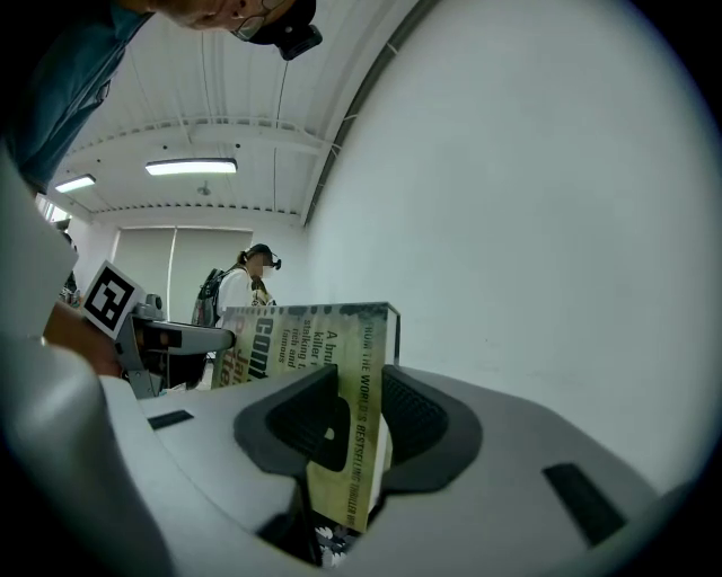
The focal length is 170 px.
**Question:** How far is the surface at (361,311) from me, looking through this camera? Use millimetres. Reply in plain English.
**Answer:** I'd estimate 142 mm.

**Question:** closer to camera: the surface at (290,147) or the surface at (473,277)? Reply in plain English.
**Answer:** Going with the surface at (473,277).

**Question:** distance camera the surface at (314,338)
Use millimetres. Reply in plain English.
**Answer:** I'd say 148 mm.

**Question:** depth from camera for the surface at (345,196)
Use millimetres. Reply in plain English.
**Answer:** About 1222 mm from the camera.

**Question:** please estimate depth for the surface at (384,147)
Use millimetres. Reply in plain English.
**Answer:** Close to 725 mm.

